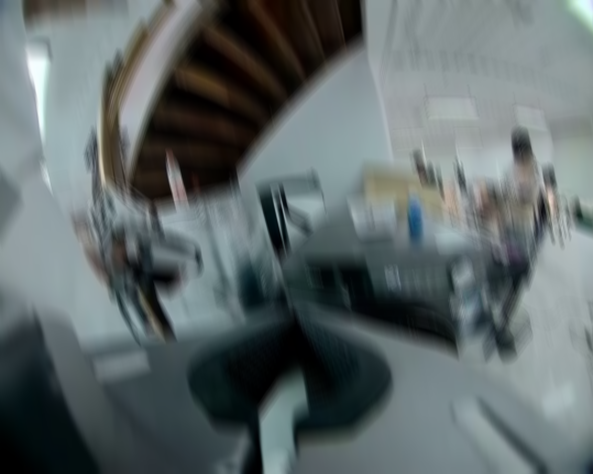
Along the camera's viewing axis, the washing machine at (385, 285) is 14.9 in out.
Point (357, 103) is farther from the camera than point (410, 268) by 38.6 in.
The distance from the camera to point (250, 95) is 45.7 in.
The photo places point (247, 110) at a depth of 46.8 in.
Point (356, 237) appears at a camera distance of 21.5 in.
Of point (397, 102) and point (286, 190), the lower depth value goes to point (286, 190).
